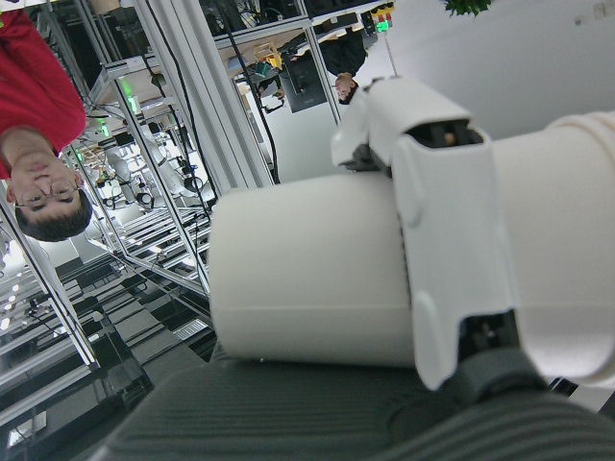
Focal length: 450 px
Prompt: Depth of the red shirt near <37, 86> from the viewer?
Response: Roughly 124.5 cm.

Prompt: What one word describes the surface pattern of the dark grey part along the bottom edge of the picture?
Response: Ribbed

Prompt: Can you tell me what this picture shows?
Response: It is an upside-down view of a bright lab-like room with metal frames, robot arms and people in the background, and large white rounded equipment up close.

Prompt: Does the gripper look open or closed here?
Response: It's hard to tell, because the view doesn't clearly show the gripper's jaws.

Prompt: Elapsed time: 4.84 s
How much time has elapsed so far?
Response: The elapsed time is 4.84 s.

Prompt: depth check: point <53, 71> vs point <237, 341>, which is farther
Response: Point <53, 71>.

